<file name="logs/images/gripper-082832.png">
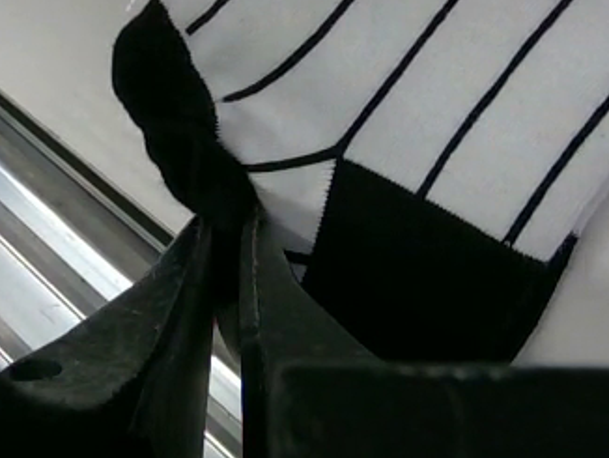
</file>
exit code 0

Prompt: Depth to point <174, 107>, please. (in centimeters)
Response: ~16.1 centimetres.

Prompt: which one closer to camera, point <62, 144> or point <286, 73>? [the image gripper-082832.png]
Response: Point <286, 73>.

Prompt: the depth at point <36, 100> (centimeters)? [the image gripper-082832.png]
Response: ~18.4 centimetres.

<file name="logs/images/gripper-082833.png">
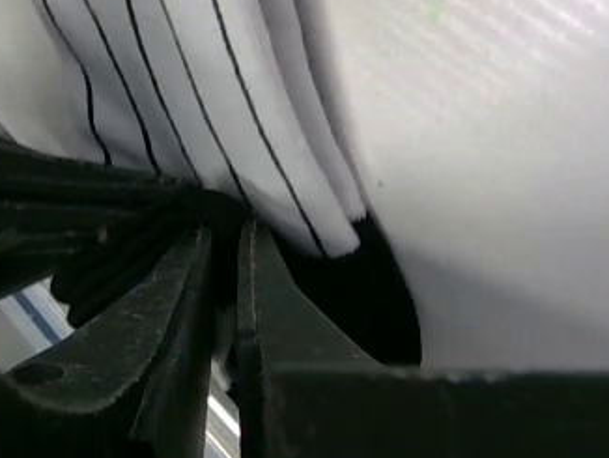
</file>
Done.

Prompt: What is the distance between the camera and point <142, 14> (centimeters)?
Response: ~14.6 centimetres.

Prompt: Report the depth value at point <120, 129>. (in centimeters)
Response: ~18.1 centimetres.

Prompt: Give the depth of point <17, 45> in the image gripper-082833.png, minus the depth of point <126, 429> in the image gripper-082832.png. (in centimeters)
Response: 13.5 centimetres.

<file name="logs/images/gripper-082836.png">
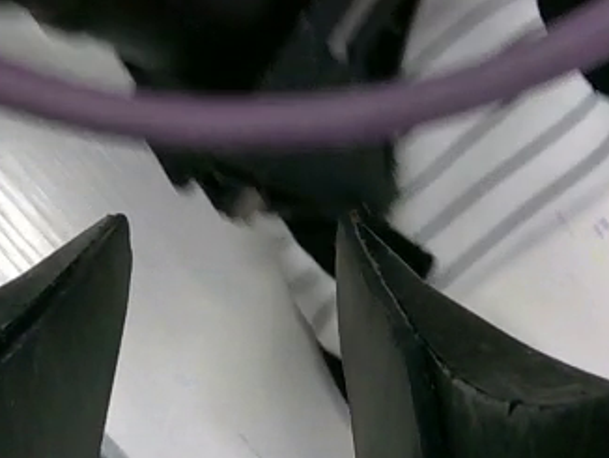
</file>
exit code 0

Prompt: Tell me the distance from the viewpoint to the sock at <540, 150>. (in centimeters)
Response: ~26.7 centimetres.

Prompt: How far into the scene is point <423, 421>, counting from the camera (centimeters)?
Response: ~7.2 centimetres.

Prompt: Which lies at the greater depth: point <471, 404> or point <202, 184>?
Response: Point <202, 184>.

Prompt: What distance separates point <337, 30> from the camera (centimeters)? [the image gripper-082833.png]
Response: ~11.9 centimetres.

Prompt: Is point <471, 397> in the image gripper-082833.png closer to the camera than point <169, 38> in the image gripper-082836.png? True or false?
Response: True.

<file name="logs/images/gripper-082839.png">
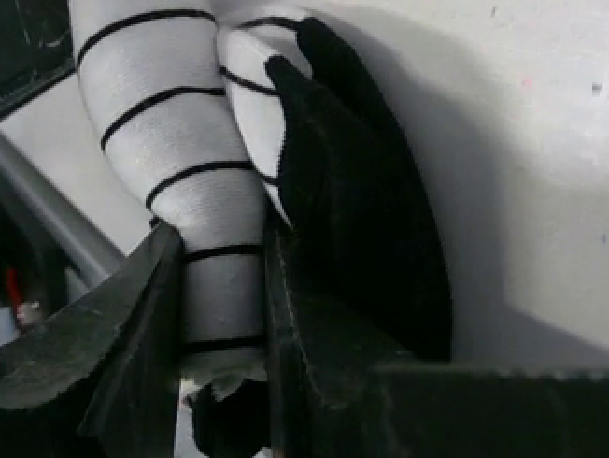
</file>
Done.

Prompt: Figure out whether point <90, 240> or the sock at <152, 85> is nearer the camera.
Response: The sock at <152, 85>.

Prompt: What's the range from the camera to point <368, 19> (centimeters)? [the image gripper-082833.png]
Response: ~11.3 centimetres.

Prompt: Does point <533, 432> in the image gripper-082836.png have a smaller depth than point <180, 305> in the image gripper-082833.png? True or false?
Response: True.

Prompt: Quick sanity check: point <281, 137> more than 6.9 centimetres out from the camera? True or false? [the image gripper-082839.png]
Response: True.

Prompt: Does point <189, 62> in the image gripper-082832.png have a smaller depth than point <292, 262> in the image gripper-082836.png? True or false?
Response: True.

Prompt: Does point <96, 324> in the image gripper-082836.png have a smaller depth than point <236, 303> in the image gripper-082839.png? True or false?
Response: False.

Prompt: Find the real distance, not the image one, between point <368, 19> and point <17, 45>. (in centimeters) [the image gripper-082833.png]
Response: ~13.2 centimetres.

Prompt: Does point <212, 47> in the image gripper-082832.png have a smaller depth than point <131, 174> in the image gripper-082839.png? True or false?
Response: False.

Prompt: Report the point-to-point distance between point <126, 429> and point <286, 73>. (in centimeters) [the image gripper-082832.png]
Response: ~9.6 centimetres.

